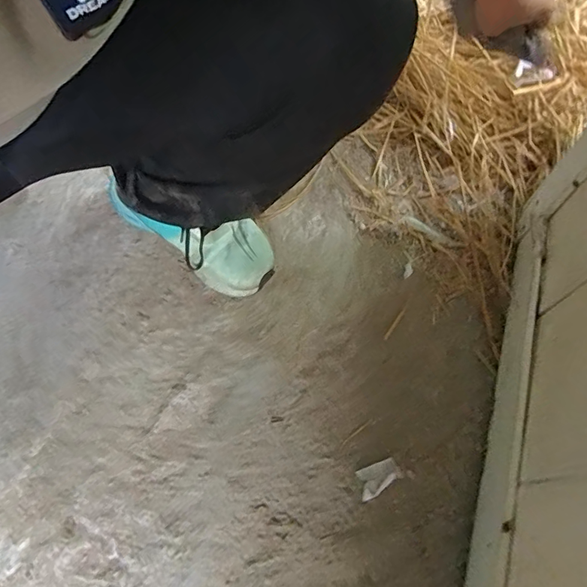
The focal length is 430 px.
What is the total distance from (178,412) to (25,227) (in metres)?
0.403

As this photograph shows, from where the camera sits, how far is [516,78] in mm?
773

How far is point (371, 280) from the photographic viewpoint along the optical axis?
2.142ft

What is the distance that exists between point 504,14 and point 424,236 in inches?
11.78

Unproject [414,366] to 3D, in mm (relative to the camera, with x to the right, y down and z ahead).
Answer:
(167, 101, 594)

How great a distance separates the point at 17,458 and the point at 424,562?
502 millimetres

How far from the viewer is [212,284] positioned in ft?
2.062

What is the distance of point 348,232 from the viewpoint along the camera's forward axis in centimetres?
69.1

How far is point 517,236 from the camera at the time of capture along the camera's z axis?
66.4cm

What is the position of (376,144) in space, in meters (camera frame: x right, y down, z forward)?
(0.152, -0.273, 0.785)

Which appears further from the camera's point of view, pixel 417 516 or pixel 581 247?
pixel 581 247

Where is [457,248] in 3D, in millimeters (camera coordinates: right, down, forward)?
(256, -70, 668)

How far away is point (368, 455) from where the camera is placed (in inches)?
21.28

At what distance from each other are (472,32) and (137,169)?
48.0 cm

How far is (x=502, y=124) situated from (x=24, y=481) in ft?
2.955

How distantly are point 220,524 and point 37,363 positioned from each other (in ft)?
1.081

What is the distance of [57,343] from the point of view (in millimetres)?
604

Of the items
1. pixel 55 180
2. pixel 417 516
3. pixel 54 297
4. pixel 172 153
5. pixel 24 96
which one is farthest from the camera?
pixel 55 180

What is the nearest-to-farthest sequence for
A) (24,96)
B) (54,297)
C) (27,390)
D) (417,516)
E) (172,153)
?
(24,96)
(172,153)
(417,516)
(27,390)
(54,297)

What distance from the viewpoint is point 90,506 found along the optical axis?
51.3 centimetres

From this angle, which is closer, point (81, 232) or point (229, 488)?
point (229, 488)

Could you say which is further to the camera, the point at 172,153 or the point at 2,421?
the point at 2,421

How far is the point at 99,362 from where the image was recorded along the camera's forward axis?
0.593m
